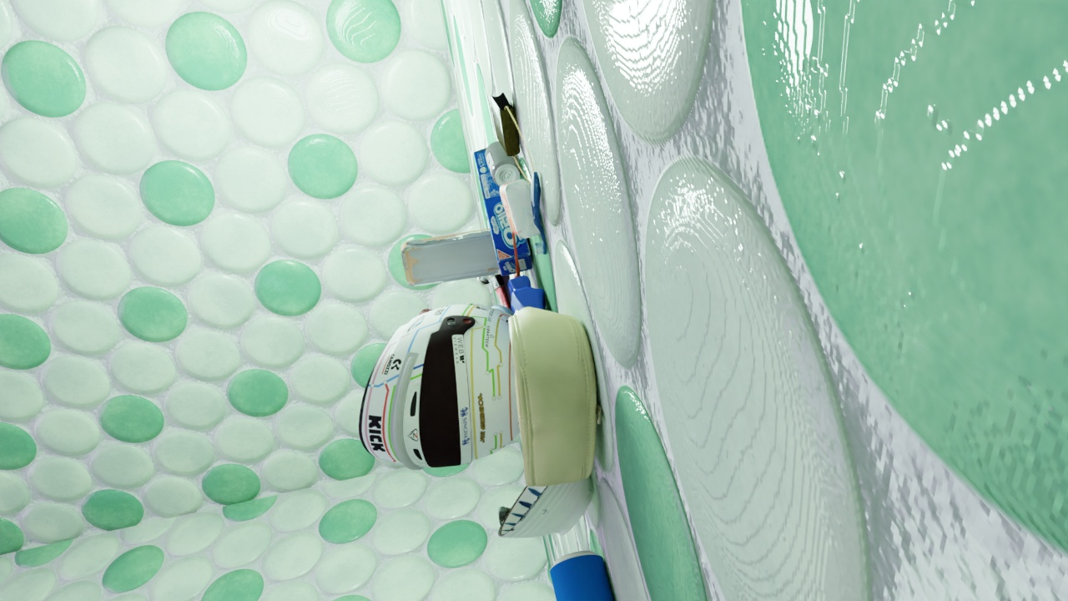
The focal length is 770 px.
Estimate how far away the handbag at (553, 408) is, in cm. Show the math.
Edge pixels: (548, 310), (564, 484)
True span ~ 20.5 cm
Span in the image = sqrt((564 - 548)**2 + (484 - 310)**2) = 175 px
Depth = focal length * true span / span in the image = 770 * 20.5 / 175 = 90.2 cm
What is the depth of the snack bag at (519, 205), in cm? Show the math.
Edge pixels: (513, 180), (529, 238)
True span ~ 8.3 cm
Span in the image = sqrt((529 - 513)**2 + (238 - 180)**2) = 60 px
Depth = focal length * true span / span in the image = 770 * 8.3 / 60 = 106.5 cm
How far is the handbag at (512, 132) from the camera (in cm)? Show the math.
Edge pixels: (503, 92), (531, 181)
True span ~ 12.6 cm
Span in the image = sqrt((531 - 503)**2 + (181 - 92)**2) = 93 px
Depth = focal length * true span / span in the image = 770 * 12.6 / 93 = 104.3 cm
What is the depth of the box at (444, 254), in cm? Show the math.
Edge pixels: (402, 264), (495, 251)
True span ~ 16.7 cm
Span in the image = sqrt((495 - 402)**2 + (264 - 251)**2) = 94 px
Depth = focal length * true span / span in the image = 770 * 16.7 / 94 = 136.8 cm
